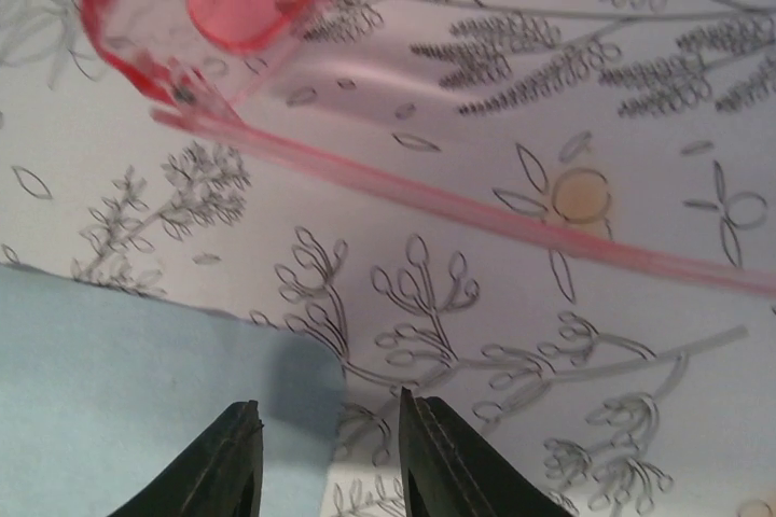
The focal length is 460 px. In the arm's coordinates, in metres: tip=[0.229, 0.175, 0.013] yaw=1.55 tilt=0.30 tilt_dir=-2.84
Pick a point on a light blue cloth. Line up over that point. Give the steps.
Light blue cloth: at (33, 377)
Going straight down, the gripper lands at: (343, 410)
Offset right in the picture ≈ -0.075 m
Offset up in the picture ≈ 0.004 m
Picture right, in the arm's axes = (cos(yaw), sin(yaw)) = (cos(1.55), sin(1.55)) = (0.021, 1.000)
Picture up, in the arm's axes = (-sin(yaw), cos(yaw)) = (-1.000, 0.021)
Move = offset right × picture right + offset up × picture up = -0.075 × (0.021, 1.000) + 0.004 × (-1.000, 0.021) = (-0.006, -0.075) m
Target = tip + move = (0.229, 0.175) + (-0.006, -0.075) = (0.223, 0.100) m
Length of the move = √((-0.006)² + (-0.075)²) = 0.075 m
Lined up before moving (within 0.02 m)? 0.075 ≥ 0.02, so no
